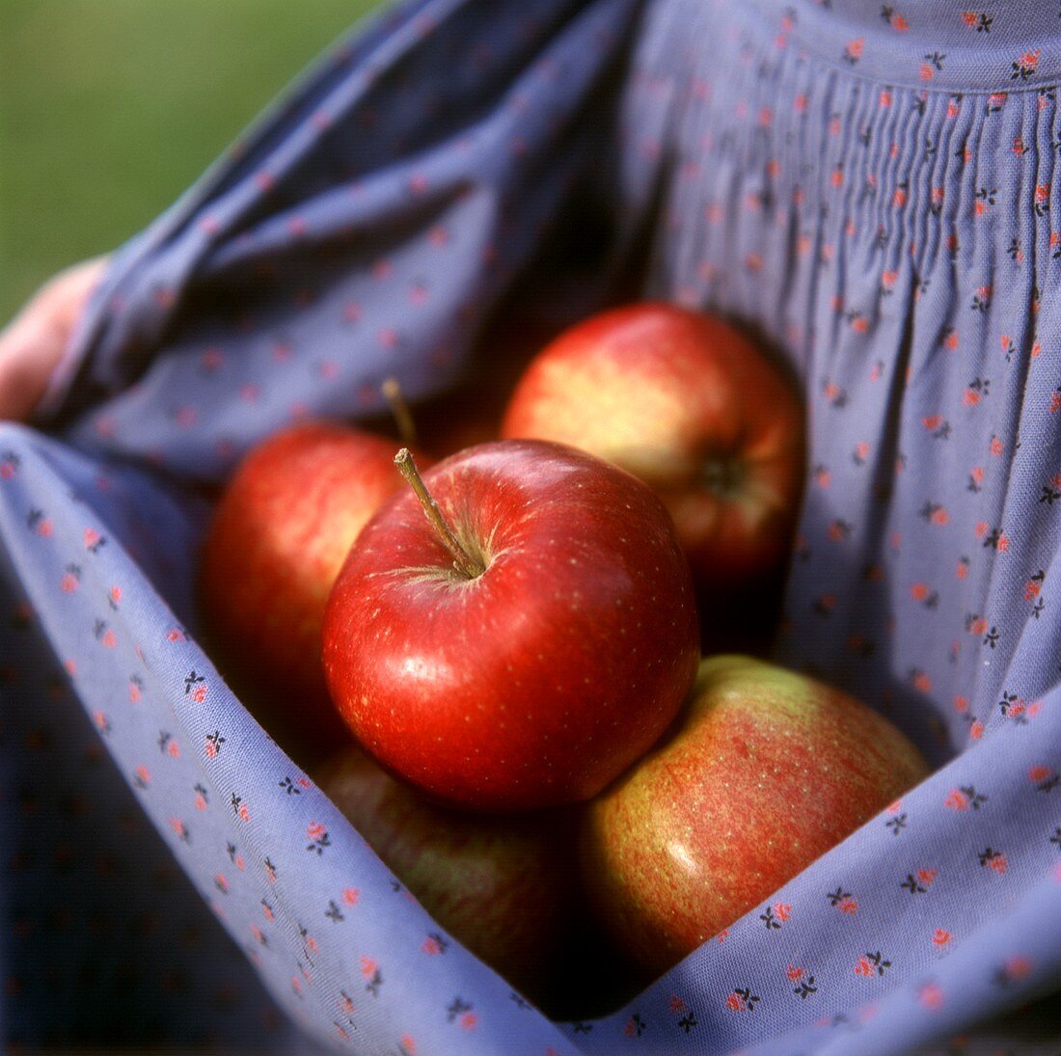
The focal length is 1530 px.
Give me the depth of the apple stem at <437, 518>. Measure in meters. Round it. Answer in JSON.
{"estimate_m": 0.29}
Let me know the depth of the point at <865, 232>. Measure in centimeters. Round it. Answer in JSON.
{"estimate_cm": 32}
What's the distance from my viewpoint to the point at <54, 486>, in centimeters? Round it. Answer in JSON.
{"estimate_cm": 32}
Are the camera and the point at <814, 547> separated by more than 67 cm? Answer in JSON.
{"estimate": false}
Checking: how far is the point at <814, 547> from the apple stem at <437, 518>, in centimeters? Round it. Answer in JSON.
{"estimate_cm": 9}
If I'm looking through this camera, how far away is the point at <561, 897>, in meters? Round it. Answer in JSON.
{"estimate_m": 0.31}
